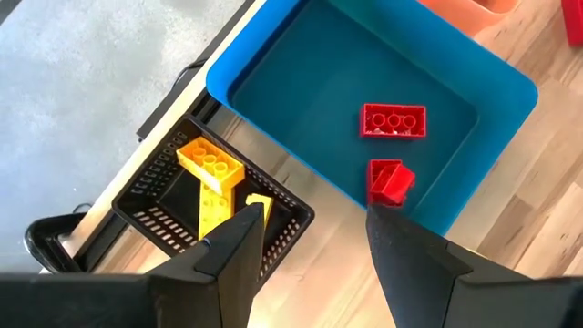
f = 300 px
Prompt: Figure out whether the black bin near 160,197 lies left or right of the hand.
Response: For the black bin near 160,197, it's left.

Prompt: How far left or right of the fingertips is the blue bin near 272,55?
Response: Roughly 35 mm to the left for the blue bin near 272,55.

Prompt: How far do you have to raise or lower the gripper, in its own frame, to point straight at the blue bin near 272,55?
Response: It's 60 mm up.

